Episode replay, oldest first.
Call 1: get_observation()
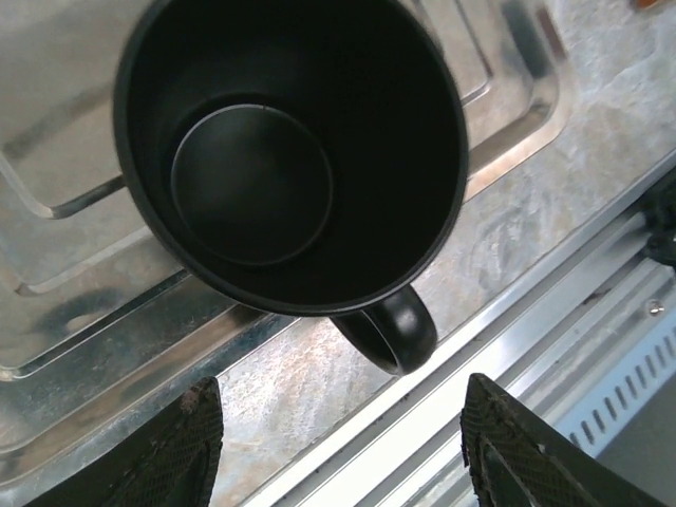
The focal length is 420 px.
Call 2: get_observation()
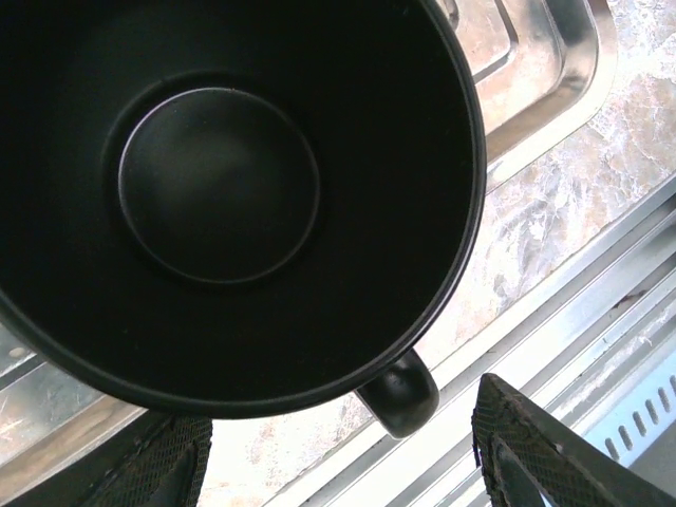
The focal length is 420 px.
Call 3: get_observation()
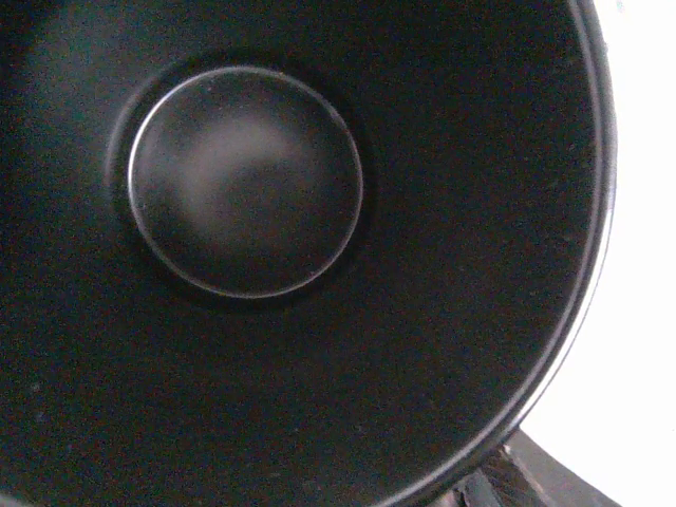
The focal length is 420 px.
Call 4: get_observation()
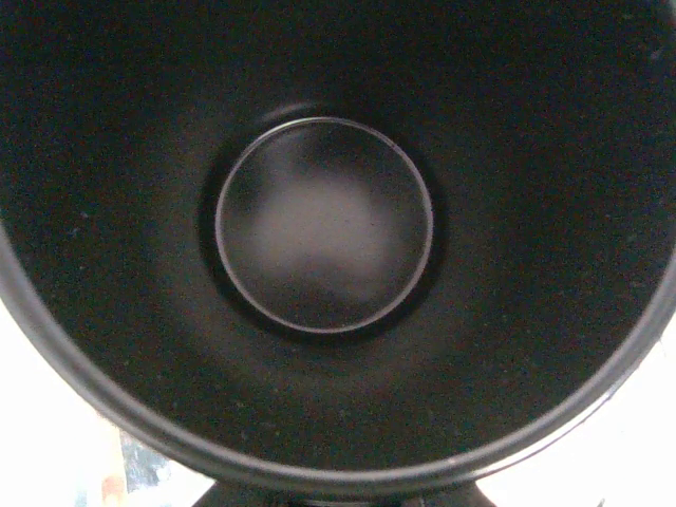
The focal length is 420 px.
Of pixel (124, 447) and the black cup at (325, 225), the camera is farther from pixel (124, 447).
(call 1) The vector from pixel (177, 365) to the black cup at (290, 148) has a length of 103 mm.
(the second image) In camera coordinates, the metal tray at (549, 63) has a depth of 189 mm.
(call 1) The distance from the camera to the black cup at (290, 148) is 174 mm.
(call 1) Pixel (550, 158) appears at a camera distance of 240 mm.
